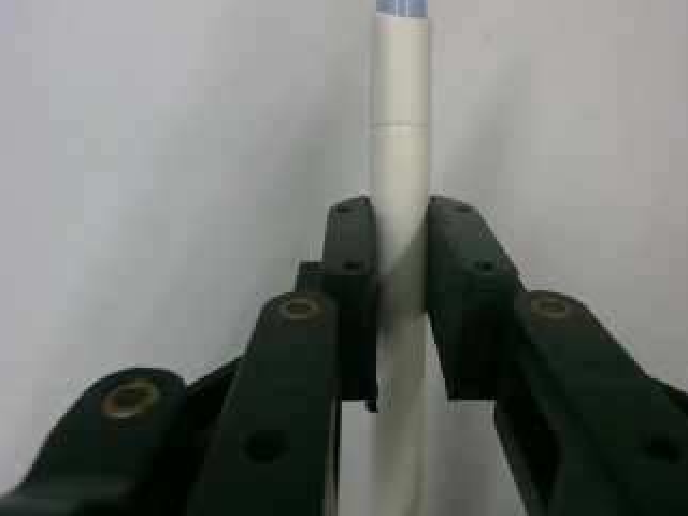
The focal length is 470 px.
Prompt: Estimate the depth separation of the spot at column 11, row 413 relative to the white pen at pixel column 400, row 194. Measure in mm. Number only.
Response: 77

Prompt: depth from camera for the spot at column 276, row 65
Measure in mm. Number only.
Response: 161

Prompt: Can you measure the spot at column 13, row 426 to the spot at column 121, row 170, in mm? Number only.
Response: 97

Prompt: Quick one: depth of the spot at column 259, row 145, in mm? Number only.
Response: 161

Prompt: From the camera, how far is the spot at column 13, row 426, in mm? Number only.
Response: 167

